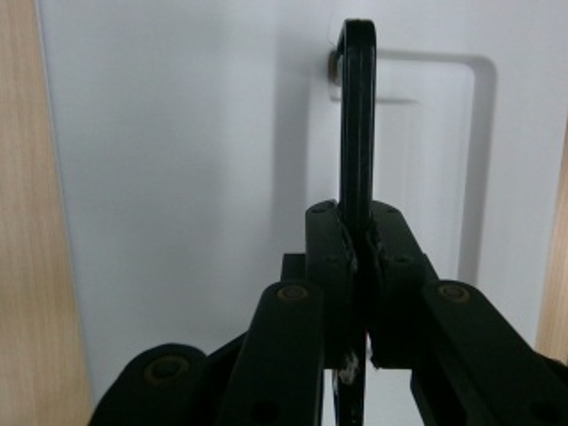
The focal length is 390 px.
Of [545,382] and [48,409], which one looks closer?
[545,382]

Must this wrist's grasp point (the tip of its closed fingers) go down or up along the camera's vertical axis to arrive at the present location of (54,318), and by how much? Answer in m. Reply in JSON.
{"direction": "down", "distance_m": 0.068}

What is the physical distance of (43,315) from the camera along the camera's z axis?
285 mm

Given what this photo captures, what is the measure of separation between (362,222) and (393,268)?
0.018m

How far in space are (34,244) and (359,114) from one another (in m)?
0.269

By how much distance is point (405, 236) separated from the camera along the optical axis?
0.085 m

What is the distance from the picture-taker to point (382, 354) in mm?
79

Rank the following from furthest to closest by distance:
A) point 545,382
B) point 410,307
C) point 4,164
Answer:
point 4,164 → point 410,307 → point 545,382

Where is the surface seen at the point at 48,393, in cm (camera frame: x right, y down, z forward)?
(-17.0, 13.1, 29.6)

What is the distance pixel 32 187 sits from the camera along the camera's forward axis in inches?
10.59

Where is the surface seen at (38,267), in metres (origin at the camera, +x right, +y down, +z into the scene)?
(-0.167, 0.037, 0.279)

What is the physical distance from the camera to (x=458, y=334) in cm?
5.9

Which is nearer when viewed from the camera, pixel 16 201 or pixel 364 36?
pixel 364 36

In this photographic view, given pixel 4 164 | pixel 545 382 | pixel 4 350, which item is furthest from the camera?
pixel 4 350

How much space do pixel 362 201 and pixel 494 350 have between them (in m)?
0.044

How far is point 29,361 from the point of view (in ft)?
0.952

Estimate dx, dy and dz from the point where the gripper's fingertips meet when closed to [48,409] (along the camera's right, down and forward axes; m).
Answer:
(-0.191, 0.138, 0.187)

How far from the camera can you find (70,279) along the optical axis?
11.12 inches

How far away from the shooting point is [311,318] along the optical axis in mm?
65

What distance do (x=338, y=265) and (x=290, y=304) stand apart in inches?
0.56

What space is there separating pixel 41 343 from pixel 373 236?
0.953 ft

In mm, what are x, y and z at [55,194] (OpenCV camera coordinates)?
(-151, -12, 271)

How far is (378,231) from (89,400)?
30.2 centimetres

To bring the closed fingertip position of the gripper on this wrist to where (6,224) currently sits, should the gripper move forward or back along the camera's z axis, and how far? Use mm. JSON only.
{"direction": "forward", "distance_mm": 161}

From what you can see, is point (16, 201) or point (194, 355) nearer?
point (194, 355)

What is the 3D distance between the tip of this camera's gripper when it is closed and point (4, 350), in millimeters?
291

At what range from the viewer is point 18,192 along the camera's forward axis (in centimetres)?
26.9
